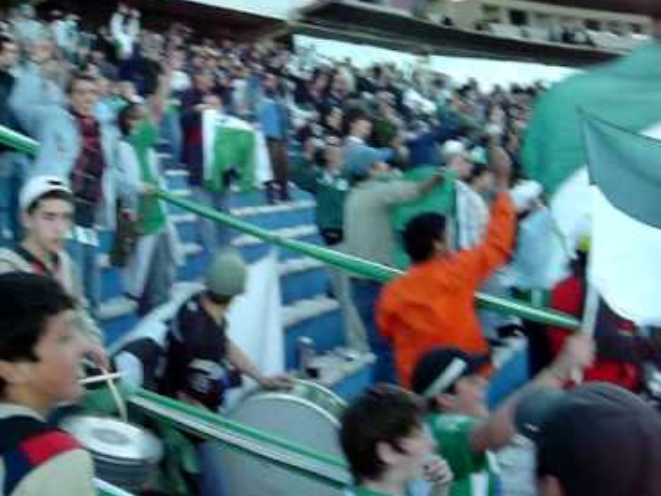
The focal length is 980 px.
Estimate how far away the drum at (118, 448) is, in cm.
236.5
